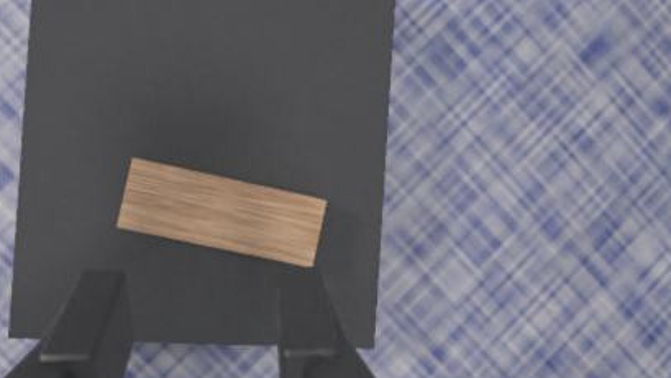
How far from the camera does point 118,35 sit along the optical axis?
0.198 meters

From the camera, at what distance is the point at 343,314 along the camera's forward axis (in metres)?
0.222

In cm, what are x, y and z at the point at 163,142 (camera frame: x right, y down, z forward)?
(-6.3, -1.7, 20.4)

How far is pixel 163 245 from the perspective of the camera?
0.205 m

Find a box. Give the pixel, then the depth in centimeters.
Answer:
(207, 99), 20.7 centimeters

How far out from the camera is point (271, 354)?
0.266 meters

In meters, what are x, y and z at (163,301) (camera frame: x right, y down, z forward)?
(-0.063, 0.041, 0.206)

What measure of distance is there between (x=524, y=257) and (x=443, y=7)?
126 mm

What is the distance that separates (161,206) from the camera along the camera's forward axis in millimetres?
186

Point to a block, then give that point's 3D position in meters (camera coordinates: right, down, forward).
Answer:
[220,212], at (-0.039, 0.008, 0.191)

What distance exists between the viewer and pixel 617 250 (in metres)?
0.304

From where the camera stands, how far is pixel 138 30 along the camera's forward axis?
200 mm

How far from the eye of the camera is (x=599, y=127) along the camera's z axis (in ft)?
0.981
